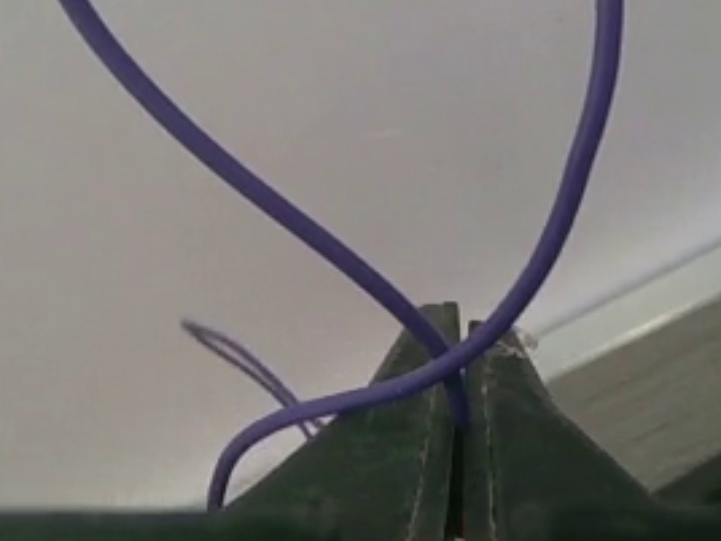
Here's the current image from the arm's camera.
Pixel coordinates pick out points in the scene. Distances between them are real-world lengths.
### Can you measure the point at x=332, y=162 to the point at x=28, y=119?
approx. 10.0 cm

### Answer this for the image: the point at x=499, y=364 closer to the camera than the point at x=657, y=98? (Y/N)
Y

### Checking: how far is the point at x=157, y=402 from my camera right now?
approx. 45.2 cm

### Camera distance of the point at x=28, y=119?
approx. 34.9 cm

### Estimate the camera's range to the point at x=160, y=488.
approx. 49.2 cm

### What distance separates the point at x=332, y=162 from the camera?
approx. 37.4 cm

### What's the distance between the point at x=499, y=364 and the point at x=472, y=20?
approx. 23.7 cm

